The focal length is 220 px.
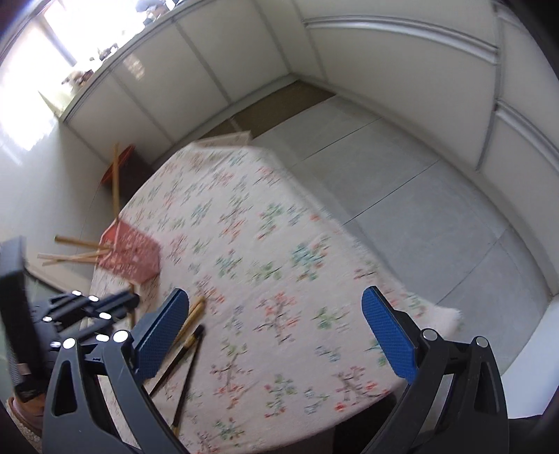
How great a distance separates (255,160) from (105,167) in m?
1.150

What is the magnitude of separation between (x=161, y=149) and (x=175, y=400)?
1.269 m

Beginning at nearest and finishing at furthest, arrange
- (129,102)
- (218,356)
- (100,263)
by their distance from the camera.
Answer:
(218,356) → (100,263) → (129,102)

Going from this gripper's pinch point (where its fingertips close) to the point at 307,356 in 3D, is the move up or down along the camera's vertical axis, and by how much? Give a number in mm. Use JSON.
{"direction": "down", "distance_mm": 89}

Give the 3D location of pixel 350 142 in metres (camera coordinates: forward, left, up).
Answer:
(0.669, -0.258, 0.306)

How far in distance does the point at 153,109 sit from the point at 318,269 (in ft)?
3.930

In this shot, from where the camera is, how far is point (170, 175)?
481 millimetres

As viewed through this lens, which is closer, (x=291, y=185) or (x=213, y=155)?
(x=291, y=185)

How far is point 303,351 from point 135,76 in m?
1.282

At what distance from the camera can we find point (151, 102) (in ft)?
2.807

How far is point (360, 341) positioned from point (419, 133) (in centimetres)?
66.0

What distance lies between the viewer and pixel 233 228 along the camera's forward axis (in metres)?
0.312

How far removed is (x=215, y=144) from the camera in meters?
0.558

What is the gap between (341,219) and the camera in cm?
55.0

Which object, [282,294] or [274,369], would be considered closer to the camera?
[274,369]

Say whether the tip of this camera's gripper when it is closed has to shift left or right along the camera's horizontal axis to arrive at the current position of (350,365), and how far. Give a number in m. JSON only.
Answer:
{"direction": "right", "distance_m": 0.070}

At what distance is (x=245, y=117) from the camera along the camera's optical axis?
41.97 inches

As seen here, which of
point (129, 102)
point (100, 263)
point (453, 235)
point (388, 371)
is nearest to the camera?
point (388, 371)

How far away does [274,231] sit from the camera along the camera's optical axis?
0.279 meters

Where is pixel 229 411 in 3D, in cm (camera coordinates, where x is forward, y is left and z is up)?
(17.9, 5.4, -21.0)

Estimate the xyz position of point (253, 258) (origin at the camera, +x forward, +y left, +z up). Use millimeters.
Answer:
(273, 29, -36)

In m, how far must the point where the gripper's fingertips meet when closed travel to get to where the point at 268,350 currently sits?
0.121

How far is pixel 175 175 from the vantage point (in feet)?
1.551

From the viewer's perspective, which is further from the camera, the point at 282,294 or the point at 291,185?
the point at 291,185

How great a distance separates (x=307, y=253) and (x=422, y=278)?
338 mm

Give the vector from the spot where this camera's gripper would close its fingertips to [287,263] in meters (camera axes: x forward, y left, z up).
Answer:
(0.120, -0.012, -0.002)

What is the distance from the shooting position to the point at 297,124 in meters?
0.838
